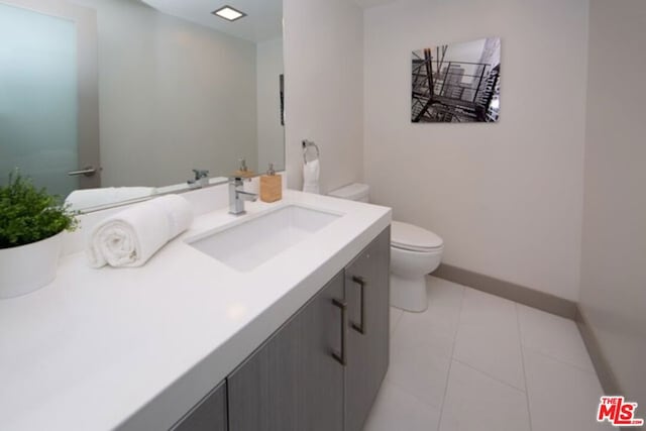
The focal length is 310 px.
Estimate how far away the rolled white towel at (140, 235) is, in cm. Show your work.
Edge pixels: (89, 259), (191, 208)
Real size ~ 27.8 cm
Apparent size = sqrt((191 - 89)**2 + (259 - 208)**2) = 114 px
Distance from the camera = focal length * real size / apparent size = 310 * 27.8 / 114 = 75.6 cm
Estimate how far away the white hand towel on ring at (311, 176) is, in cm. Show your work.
Edge pixels: (313, 159), (313, 193)
Real size ~ 18.9 cm
Apparent size = 193 - 159 = 34 px
Distance from the camera = focal length * real size / apparent size = 310 * 18.9 / 34 = 172.3 cm
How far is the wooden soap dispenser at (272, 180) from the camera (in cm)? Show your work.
Edge pixels: (271, 163), (271, 202)
Real size ~ 17.4 cm
Apparent size = 202 - 163 = 39 px
Distance from the camera = focal length * real size / apparent size = 310 * 17.4 / 39 = 138.3 cm
